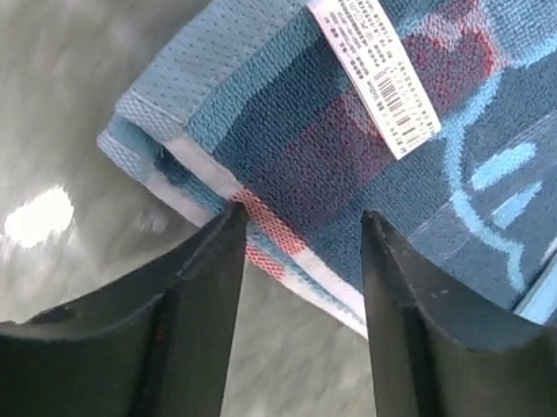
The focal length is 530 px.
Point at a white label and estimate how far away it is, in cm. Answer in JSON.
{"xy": [375, 59], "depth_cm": 13.0}
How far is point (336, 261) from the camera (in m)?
0.158
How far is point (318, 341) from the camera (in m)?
0.187
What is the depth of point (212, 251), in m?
0.108
